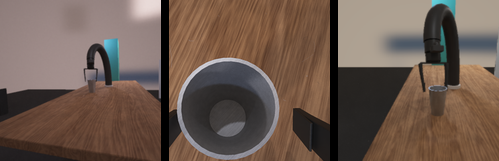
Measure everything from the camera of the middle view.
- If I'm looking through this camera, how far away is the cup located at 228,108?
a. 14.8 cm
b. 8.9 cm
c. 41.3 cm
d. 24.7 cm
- d
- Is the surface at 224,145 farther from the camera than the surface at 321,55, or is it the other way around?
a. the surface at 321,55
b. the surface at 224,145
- a
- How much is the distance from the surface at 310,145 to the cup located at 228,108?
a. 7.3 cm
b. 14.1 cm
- b
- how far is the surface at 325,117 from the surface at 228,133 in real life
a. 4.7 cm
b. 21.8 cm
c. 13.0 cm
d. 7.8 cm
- c
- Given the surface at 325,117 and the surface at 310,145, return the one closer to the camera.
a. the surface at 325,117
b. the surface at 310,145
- b
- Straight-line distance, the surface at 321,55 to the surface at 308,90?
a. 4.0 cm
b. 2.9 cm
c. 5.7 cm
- c
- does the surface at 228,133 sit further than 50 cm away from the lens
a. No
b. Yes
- a
